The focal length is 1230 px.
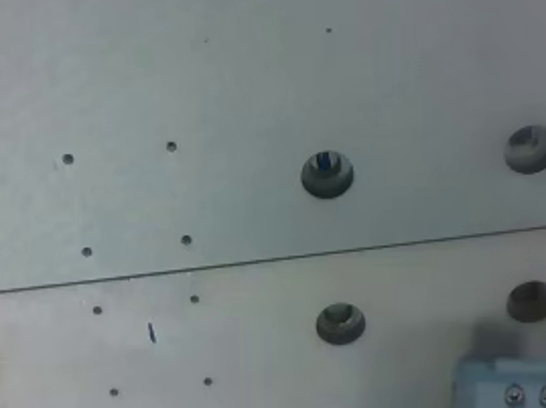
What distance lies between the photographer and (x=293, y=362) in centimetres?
45.9

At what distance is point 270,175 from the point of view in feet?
1.405

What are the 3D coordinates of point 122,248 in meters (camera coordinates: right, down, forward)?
(-0.054, 0.016, 0.438)

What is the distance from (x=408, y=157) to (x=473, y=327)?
0.073 m

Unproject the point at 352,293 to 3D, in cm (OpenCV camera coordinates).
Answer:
(2.9, 3.3, 44.8)

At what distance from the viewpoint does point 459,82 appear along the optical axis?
0.417 meters

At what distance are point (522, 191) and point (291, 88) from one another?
90 millimetres

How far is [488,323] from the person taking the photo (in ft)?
1.495

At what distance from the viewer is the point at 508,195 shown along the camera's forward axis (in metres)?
0.435

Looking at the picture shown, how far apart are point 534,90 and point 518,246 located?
5.8 centimetres

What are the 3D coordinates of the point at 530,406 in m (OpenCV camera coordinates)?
(0.089, 0.070, 0.426)

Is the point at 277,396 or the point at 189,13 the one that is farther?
the point at 277,396

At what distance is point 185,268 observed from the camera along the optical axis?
17.44 inches

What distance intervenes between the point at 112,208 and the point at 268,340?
7.8cm

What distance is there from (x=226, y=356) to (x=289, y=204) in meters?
0.066

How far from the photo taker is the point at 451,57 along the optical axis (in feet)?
1.357

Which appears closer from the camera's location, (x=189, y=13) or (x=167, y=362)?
(x=189, y=13)

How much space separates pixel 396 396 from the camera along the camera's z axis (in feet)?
1.533

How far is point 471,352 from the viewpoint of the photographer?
0.460 meters

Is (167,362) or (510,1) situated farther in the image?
(167,362)

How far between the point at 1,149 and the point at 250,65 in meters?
0.090
